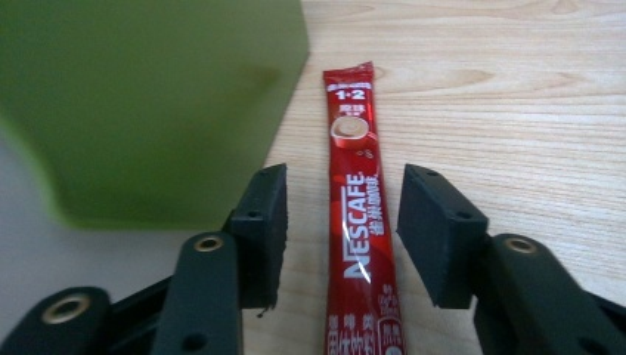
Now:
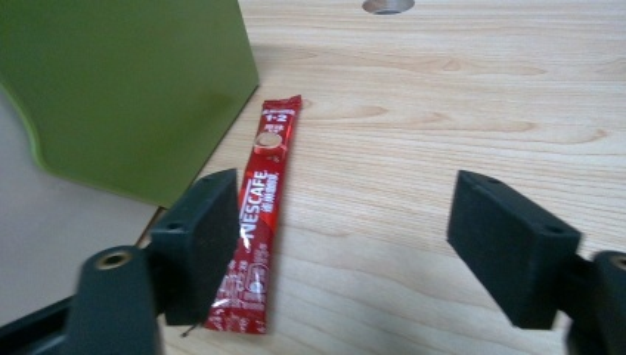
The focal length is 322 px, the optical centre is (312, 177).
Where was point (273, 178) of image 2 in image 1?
[373, 182]
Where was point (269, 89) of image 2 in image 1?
[323, 56]
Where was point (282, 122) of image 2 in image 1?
[360, 100]
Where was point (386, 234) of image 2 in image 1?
hidden
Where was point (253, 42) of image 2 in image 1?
out of view
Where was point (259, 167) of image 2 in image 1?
[350, 169]
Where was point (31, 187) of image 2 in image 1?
[52, 255]
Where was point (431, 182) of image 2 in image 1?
[590, 173]
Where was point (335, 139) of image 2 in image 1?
[432, 119]
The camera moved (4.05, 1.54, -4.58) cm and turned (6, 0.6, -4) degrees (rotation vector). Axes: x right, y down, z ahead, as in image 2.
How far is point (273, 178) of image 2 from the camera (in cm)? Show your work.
In image 1: (373, 182)
Lens distortion: small
With the camera's turn undone = (373, 182) rotated by (-6, -0.6, 4) degrees = (368, 220)
Shift in x = 368 - 273 = 95 px
Pixels from centre = 368 - 312 = 56 px
Depth = (focal length * move right - pixels from centre * move ahead) / shift = (322 * 4.05 - 56 * (-4.58)) / 95 = (1304.1 - (-256.48)) / 95 = 1560.58 / 95 = 16.4 cm
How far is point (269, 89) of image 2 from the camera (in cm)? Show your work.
In image 1: (323, 56)
Lens distortion: small
With the camera's turn undone = (323, 56) rotated by (-6, -0.6, 4) degrees = (326, 94)
Shift in x = 326 - 269 = 57 px
Pixels from centre = 326 - 312 = 14 px
Depth = (focal length * move right - pixels from centre * move ahead) / shift = (322 * 4.05 - 14 * (-4.58)) / 57 = (1304.1 - (-64.12)) / 57 = 1368.22 / 57 = 24.0 cm
